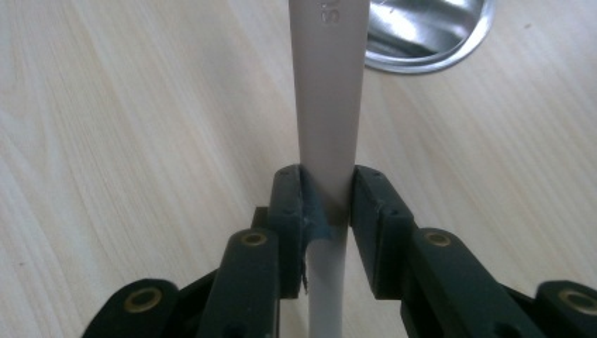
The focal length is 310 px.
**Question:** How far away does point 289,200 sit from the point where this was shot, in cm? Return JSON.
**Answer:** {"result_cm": 8.1}

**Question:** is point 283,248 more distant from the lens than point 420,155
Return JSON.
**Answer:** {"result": false}

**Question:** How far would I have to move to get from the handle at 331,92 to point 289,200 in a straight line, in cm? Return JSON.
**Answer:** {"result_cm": 3.0}

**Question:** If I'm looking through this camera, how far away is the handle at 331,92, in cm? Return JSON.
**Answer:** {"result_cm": 7.8}

